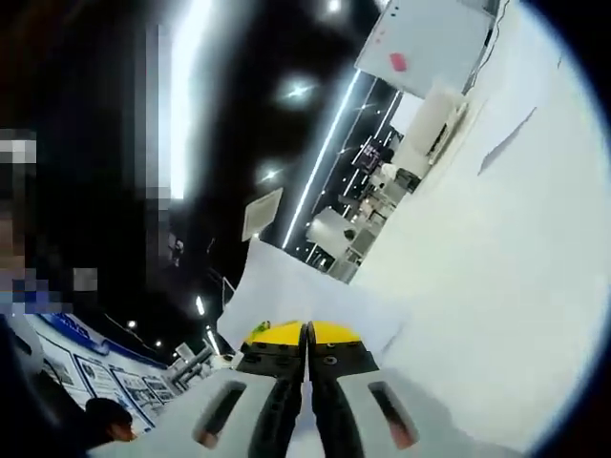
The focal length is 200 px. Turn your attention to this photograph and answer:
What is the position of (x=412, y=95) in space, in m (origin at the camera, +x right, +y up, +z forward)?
(0.540, 0.688, 0.737)

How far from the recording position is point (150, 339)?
2770mm

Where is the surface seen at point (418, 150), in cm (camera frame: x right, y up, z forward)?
(42.9, 31.1, 63.5)

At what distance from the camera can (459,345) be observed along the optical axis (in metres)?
0.073

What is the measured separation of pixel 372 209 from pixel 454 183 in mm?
3446

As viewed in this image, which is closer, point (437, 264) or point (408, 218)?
point (437, 264)

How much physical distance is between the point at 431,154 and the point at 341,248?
5.476 meters

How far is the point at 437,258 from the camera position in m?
0.190

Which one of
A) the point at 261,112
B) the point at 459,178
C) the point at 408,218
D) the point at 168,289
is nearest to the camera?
the point at 459,178

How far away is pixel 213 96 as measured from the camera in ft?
5.771

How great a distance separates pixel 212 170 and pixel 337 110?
2.938 m

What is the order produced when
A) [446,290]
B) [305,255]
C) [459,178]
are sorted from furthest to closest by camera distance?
[305,255] > [459,178] > [446,290]

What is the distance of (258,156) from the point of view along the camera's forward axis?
118.40 inches

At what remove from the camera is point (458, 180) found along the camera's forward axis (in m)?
0.252

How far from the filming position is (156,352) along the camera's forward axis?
119.85 inches

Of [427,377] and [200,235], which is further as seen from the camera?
[200,235]

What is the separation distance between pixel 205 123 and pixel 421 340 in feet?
8.543

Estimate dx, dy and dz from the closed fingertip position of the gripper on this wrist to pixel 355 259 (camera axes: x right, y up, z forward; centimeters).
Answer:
(90.1, -44.7, 348.1)

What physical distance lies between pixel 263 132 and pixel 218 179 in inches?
39.05

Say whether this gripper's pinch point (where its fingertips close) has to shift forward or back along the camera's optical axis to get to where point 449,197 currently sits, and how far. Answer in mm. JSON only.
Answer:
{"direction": "forward", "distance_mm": 139}

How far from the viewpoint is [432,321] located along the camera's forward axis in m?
0.120

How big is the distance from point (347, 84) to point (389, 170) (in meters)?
3.874

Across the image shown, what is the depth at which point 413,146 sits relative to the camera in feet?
2.070

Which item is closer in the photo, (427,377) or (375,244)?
(427,377)

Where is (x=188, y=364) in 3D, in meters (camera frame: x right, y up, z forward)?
(-2.637, -2.993, 3.197)

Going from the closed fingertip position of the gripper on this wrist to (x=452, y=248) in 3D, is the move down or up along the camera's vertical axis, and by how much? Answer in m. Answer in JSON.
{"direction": "up", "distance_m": 0.038}

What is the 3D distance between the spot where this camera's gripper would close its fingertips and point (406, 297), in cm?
13.2
